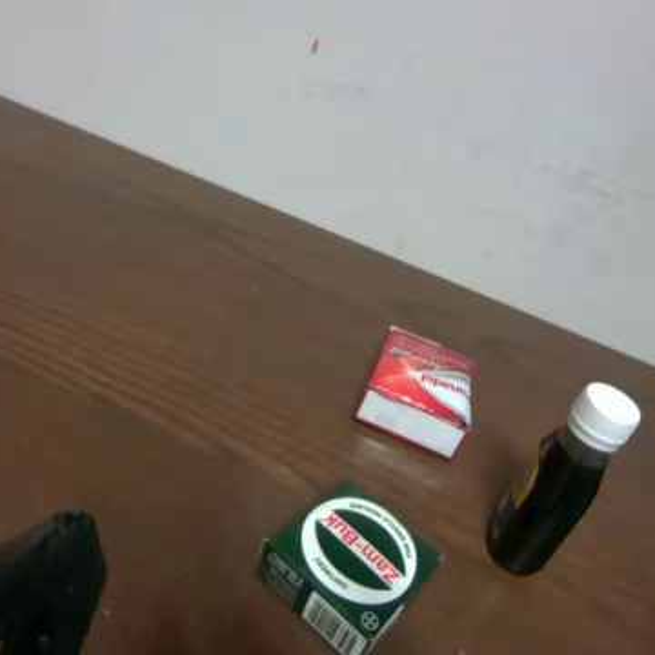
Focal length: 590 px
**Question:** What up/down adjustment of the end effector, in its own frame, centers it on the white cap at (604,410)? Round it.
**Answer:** down 8 centimeters

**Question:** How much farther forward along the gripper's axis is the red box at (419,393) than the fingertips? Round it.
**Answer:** 25 centimeters

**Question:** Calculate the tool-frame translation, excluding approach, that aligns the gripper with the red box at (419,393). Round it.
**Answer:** right 3 centimeters / down 13 centimeters

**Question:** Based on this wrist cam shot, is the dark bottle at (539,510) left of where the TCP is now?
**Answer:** no

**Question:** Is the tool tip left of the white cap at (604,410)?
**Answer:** yes

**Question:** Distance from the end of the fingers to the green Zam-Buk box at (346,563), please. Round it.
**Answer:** 18 centimeters

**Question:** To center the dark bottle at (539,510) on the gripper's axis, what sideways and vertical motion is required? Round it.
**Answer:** right 9 centimeters / down 14 centimeters

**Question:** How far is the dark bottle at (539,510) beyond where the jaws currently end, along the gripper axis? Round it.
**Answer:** 16 centimeters

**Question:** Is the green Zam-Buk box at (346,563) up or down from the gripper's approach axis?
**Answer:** down

